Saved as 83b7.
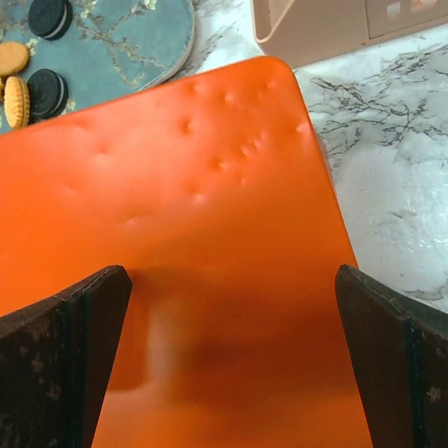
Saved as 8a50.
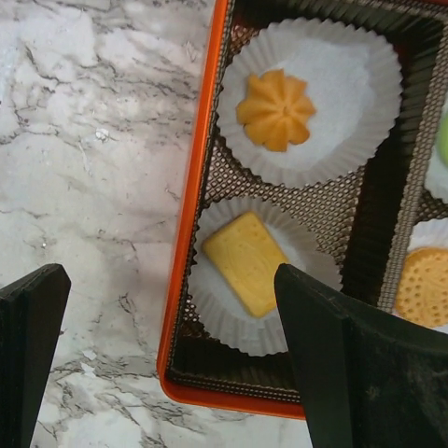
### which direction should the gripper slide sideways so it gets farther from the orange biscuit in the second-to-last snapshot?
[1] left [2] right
[2]

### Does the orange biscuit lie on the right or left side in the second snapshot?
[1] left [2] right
[2]

